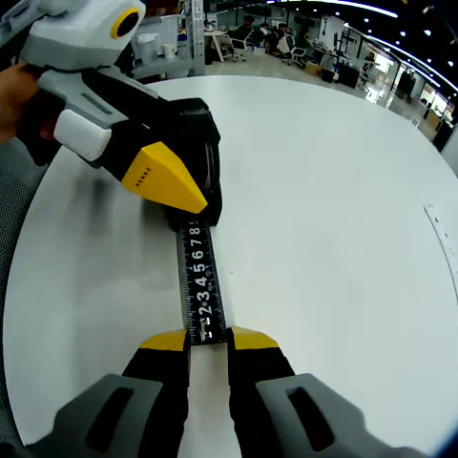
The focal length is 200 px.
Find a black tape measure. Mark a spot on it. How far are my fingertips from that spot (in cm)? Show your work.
Where the fingertips would meet: at (207, 326), depth ≈ 12.5 cm
Black tape measure: at (199, 285), depth ≈ 12.3 cm
Ahead = object depth - fingertip depth = 12.3 - 12.5 = -0.2 cm
Right of the fingertips ≈ -0.5 cm
Down from the fingertips ≈ -3.0 cm
Distance = √(ahead² + right² + down²) = √((-0.2)² + (-0.5)² + (-3.0)²) = 3.0 cm
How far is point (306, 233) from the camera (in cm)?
15.7
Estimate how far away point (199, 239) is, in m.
0.144
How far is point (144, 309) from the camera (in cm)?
13.2
